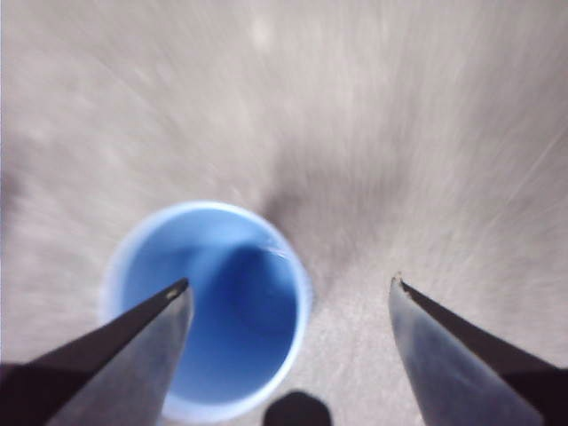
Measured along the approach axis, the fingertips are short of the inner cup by 112 mm.
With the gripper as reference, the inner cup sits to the left.
